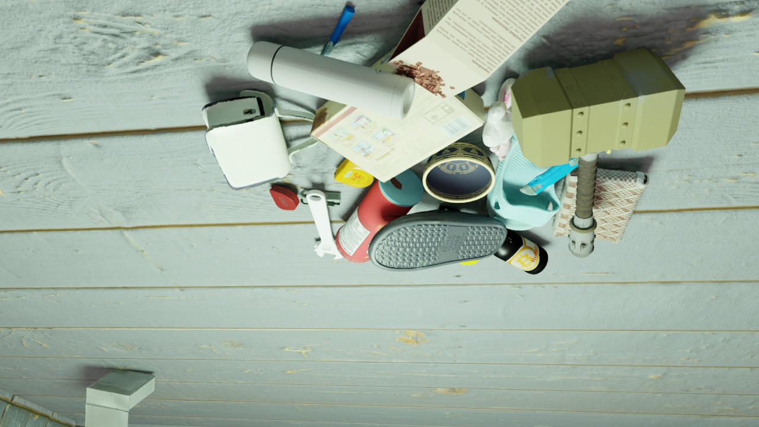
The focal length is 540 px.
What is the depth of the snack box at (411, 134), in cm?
79.2
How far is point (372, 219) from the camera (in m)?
0.942
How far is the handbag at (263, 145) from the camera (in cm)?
85.0
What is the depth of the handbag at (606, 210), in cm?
93.9
